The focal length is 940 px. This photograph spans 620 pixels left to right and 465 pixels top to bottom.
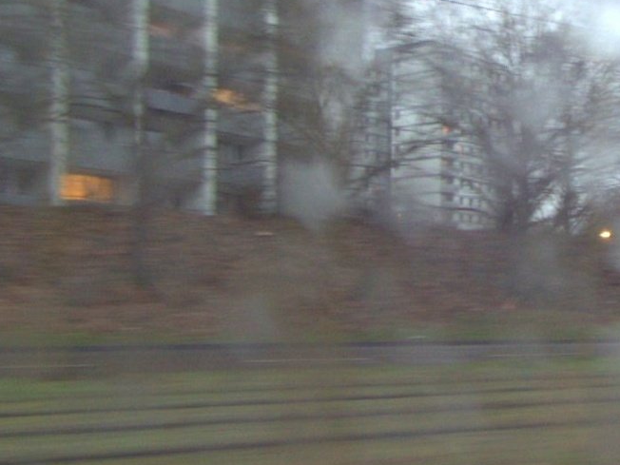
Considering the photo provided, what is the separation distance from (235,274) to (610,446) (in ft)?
66.0

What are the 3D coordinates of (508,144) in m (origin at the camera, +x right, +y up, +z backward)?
(6.59, 2.82, -30.64)

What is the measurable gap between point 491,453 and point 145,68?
786 inches

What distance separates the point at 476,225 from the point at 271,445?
28484 mm

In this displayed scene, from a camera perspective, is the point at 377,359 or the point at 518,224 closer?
the point at 377,359

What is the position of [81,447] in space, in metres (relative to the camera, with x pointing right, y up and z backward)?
(-1.80, -1.67, -7.80)

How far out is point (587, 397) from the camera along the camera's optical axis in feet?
35.8

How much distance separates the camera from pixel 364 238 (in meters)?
31.2

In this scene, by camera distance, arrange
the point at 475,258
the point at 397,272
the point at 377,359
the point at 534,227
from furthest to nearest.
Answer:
the point at 534,227 > the point at 475,258 > the point at 397,272 > the point at 377,359

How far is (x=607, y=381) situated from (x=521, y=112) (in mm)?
24725

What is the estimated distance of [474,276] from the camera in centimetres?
3084

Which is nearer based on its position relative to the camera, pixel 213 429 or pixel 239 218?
pixel 213 429

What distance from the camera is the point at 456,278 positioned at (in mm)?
30354

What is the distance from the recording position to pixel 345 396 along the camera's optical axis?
37.3 feet

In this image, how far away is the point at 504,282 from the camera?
101ft

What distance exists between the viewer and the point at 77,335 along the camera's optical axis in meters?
22.3

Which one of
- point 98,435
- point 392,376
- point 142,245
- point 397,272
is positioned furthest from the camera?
point 397,272

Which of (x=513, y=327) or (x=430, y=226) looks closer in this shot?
(x=513, y=327)

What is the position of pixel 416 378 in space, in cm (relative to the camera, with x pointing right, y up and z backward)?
(152, -201, -1318)

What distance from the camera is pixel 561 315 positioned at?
97.2ft

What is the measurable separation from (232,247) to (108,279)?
4487mm

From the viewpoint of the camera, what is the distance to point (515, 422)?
8.73 m

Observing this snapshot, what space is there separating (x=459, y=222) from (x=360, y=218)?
453 centimetres
